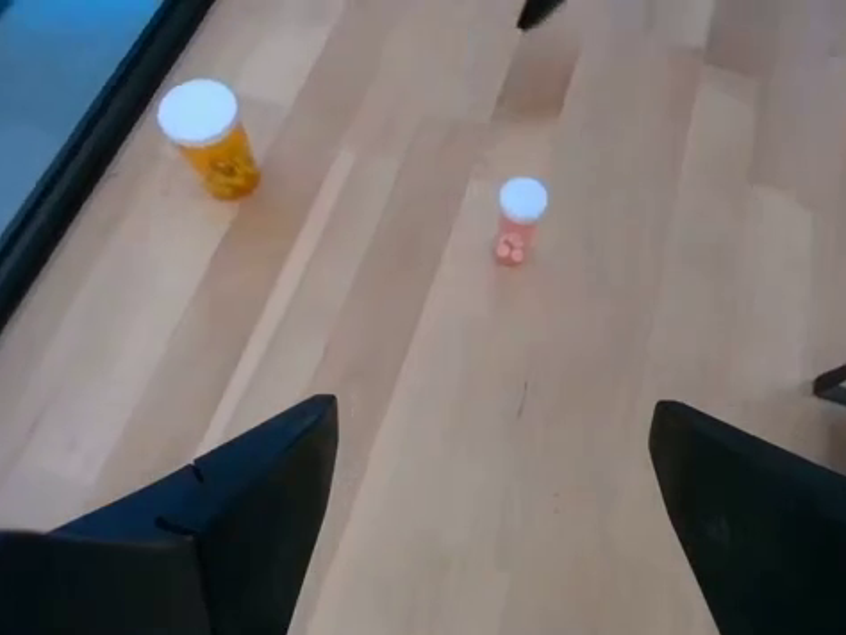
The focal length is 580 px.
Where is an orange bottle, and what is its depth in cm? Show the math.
Pixel: (199, 118)
Edges: (188, 83), (225, 199)
Apparent size = √((225 - 188)² + (199 - 83)²) = 122 px
Actual size ≈ 7.4 cm
Distance = focal length · actual size / apparent size = 580 · 7.4 / 122 = 35.2 cm
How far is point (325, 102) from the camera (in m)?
0.424
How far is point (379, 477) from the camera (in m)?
0.327
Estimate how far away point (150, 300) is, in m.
0.363
